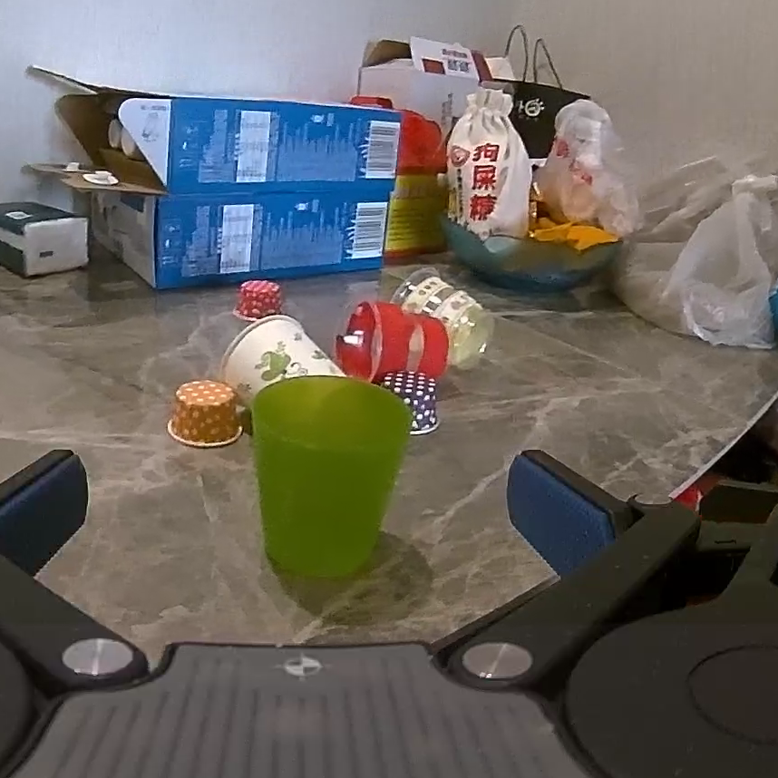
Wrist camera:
Query: If a person described the white paper cup located at column 274, row 358 as being to the left of the red cup located at column 392, row 340 here, did they get it right?
Result: yes
Query: Would shifting the red cup located at column 392, row 340 a little to the right in the picture bring it closer to the white paper cup located at column 274, row 358 there?
Result: no
Query: Scanning the photo from top to bottom, which of the green plastic cup located at column 328, row 476 or the red cup located at column 392, row 340 would you reach last?
Result: the green plastic cup
Query: A helper must lay a rope straight from the camera to one object. Which requires the shortest rope, the green plastic cup located at column 328, row 476 or the red cup located at column 392, row 340?
Result: the green plastic cup
